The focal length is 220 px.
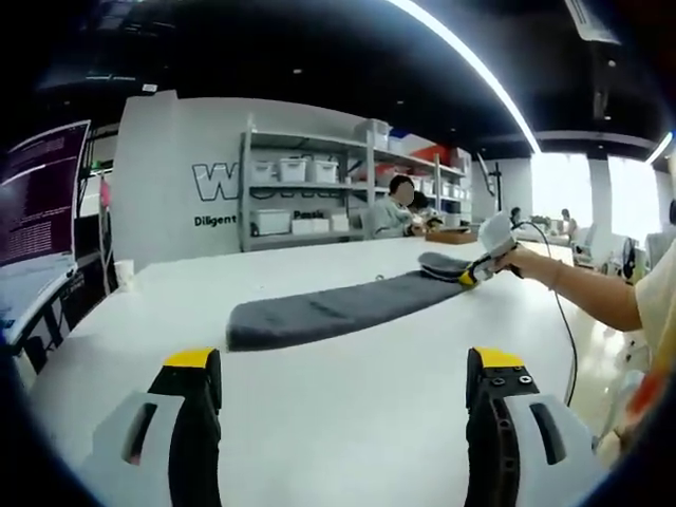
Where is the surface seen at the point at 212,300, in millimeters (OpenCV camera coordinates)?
(-285, 105, 429)

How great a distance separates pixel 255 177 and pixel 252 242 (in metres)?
0.675

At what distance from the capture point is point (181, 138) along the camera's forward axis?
1.910m

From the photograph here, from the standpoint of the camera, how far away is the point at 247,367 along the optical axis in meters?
0.227

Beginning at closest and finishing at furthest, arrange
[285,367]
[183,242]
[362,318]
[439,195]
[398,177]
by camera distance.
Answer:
[285,367] → [362,318] → [398,177] → [183,242] → [439,195]

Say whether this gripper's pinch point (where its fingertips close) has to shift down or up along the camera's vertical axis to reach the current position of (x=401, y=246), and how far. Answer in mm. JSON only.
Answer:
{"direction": "up", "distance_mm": 84}

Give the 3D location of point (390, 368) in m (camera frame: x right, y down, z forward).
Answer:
(0.056, 0.134, 0.232)

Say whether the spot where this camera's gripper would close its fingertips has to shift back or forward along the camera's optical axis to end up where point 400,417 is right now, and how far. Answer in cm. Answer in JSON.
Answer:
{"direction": "forward", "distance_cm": 3.1}

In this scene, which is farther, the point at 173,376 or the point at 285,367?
the point at 285,367

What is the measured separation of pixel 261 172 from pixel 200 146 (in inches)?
38.19

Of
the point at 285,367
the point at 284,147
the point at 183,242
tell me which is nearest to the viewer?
the point at 285,367

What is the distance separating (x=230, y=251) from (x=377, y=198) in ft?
7.039

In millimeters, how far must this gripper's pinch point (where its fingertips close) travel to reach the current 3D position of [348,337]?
195

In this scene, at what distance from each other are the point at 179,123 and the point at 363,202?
291.1cm

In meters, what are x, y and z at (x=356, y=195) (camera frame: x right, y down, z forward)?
(0.220, -0.860, 3.311)

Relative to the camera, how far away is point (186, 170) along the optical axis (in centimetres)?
204.1

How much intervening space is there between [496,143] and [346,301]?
5.677 m

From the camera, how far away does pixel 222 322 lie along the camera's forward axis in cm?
33.4

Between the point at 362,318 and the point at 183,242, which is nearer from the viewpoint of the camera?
the point at 362,318

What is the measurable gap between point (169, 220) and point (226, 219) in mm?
735

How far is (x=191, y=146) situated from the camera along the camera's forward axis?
2019 millimetres

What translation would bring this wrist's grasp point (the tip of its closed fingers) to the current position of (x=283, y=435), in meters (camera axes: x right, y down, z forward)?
(-0.046, 0.101, 0.011)

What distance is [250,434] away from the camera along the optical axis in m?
0.130

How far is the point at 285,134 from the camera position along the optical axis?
2104 millimetres

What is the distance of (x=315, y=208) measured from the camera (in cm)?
303.1

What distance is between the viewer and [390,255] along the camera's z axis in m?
0.935

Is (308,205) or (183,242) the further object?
(308,205)
